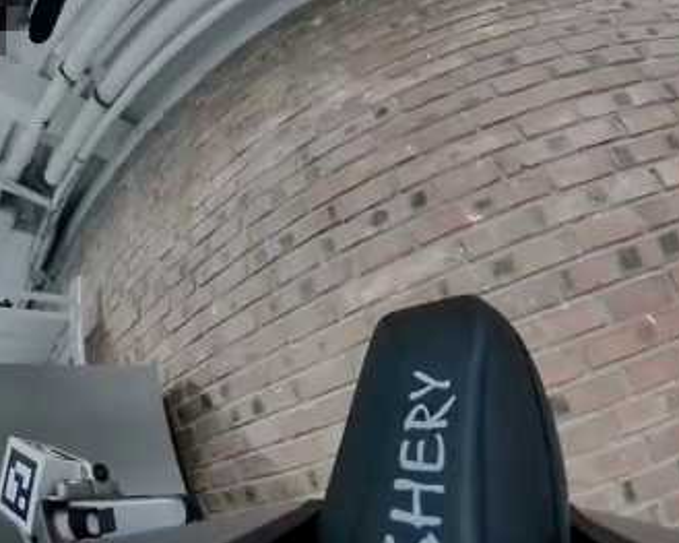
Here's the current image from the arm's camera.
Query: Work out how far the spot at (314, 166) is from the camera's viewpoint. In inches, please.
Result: 28.7
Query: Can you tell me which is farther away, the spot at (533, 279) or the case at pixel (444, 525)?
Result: spot at (533, 279)
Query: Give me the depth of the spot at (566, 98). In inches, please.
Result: 19.1
